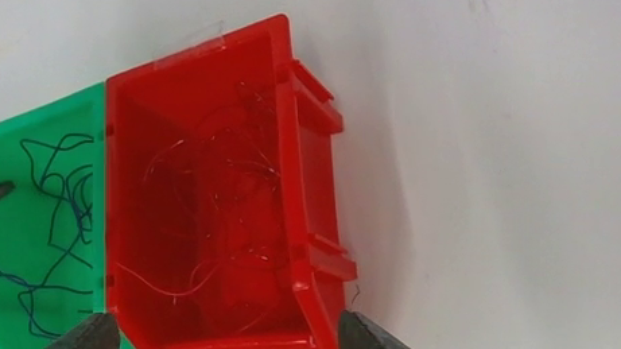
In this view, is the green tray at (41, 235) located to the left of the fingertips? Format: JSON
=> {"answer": true}
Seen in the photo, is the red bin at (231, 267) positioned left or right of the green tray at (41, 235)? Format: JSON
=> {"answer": "right"}
